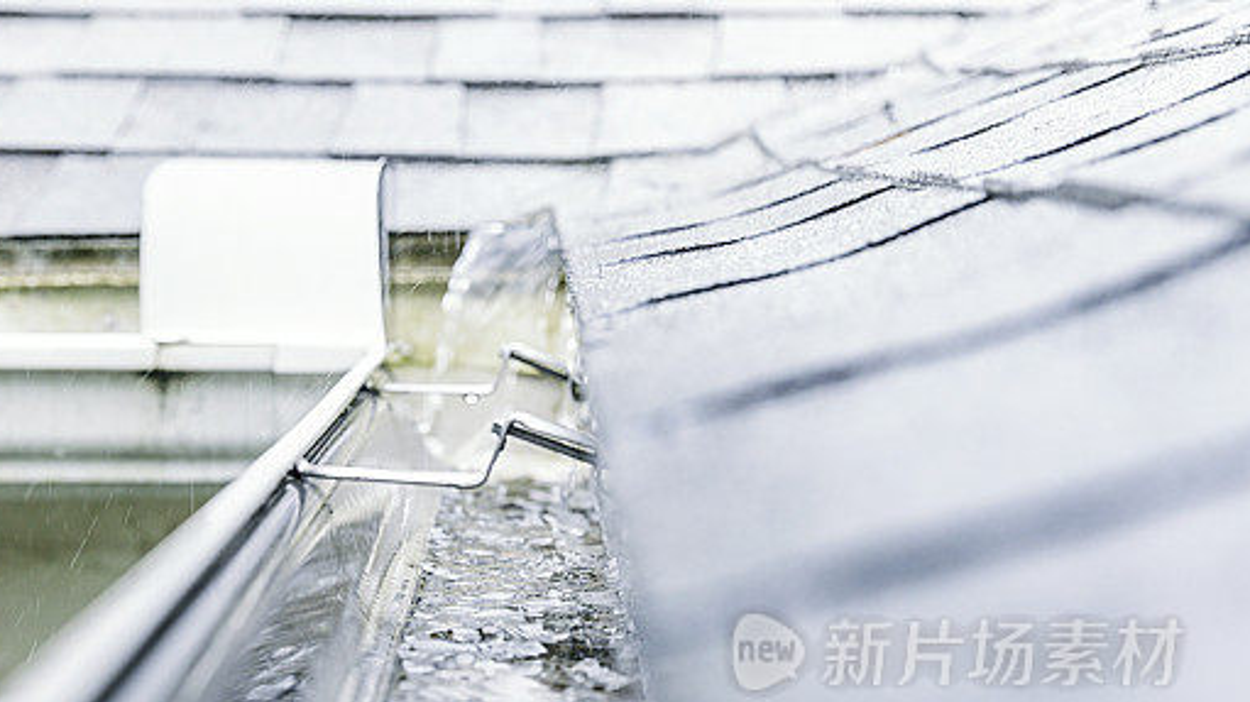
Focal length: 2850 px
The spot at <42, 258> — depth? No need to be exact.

Its depth is about 163 centimeters.

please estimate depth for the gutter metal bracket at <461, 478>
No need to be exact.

Roughly 122 centimeters from the viewpoint.

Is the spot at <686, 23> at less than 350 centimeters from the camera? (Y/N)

Y

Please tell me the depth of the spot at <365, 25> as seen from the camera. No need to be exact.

About 183 centimeters from the camera.

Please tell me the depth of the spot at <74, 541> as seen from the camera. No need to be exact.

170 centimeters from the camera.

